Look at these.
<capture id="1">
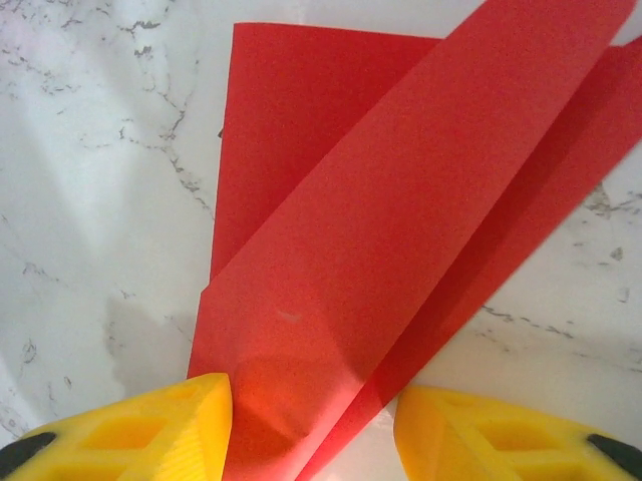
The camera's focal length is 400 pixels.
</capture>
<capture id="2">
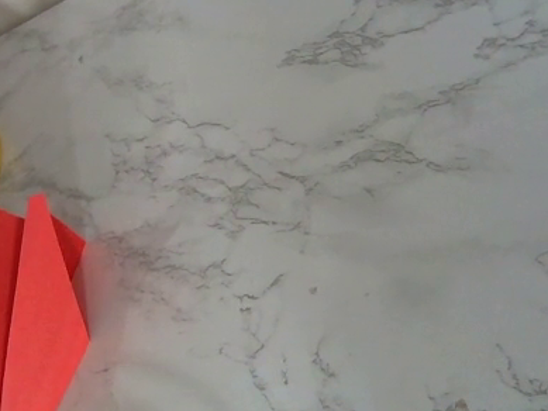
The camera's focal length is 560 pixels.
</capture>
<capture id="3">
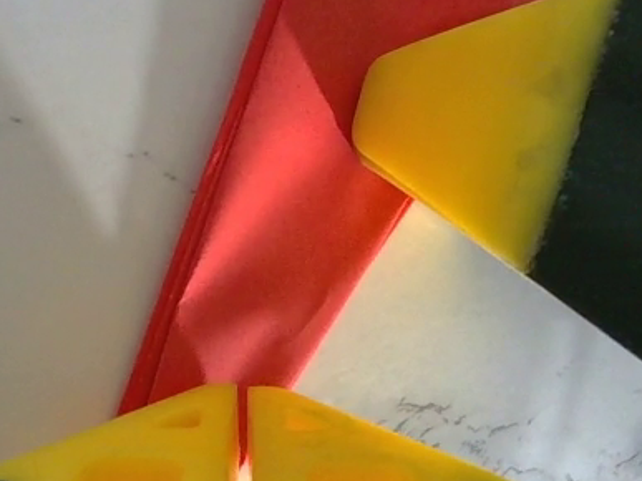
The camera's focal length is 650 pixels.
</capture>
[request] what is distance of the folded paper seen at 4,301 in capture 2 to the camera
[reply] 32.0 cm
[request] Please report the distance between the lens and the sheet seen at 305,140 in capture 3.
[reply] 10.0 cm
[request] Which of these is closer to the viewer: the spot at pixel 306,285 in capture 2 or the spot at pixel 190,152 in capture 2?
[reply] the spot at pixel 306,285 in capture 2
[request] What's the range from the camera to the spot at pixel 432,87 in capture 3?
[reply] 9.2 cm
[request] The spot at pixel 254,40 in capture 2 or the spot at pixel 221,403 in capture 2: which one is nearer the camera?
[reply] the spot at pixel 221,403 in capture 2
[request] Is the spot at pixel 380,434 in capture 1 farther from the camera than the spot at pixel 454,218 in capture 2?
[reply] no
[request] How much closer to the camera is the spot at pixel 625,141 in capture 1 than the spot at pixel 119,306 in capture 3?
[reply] 2.1 cm
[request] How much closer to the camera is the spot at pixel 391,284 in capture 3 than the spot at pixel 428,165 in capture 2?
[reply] 14.2 cm
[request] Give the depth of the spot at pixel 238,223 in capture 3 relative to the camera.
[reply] 9.3 cm
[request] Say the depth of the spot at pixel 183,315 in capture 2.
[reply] 30.3 cm
